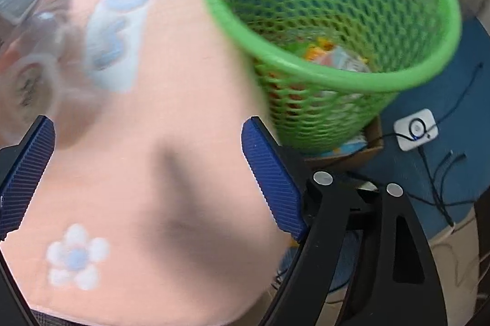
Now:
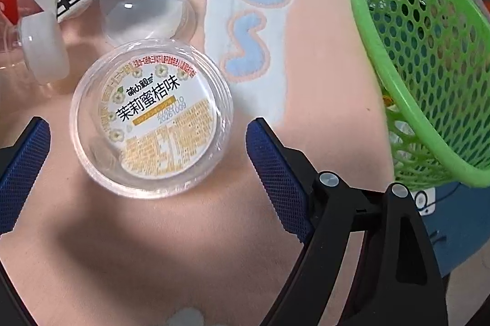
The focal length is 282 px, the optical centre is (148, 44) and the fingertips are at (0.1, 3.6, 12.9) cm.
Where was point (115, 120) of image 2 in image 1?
[21, 109]
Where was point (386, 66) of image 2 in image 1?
[226, 22]
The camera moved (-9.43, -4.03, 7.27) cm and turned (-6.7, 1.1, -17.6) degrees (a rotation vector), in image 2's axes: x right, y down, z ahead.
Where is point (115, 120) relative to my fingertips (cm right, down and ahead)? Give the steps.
Same point in image 1: (21, 109)
Lens distortion: too large to triangulate
Depth by eye ≈ 12.6 cm
Right of the camera = (x − centre x) × depth / focal length = (115 − 148) × 12.6 / 282 = -1.5 cm
Down from the camera = (y − centre y) × depth / focal length = (120 − 44) × 12.6 / 282 = 3.4 cm
From the fingertips = (right, down, depth) − fingertips = (-1.5, 3.4, 12.6) − (0.1, 3.6, 12.9) = (-1.6, -0.2, -0.3) cm
Is that point where the fingertips would close? yes
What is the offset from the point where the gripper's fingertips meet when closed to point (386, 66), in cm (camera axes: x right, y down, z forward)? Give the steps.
Same point in image 1: (226, 22)
Lens distortion: too large to triangulate
Depth by eye ≈ 13.4 cm
Right of the camera ≈ 15.6 cm
Down from the camera ≈ 1.4 cm
From the fingertips = (right, down, depth) − fingertips = (15.6, 1.4, 13.4) − (0.1, 3.6, 12.9) = (15.5, -2.2, 0.5) cm
Is that point where the fingertips would close? no
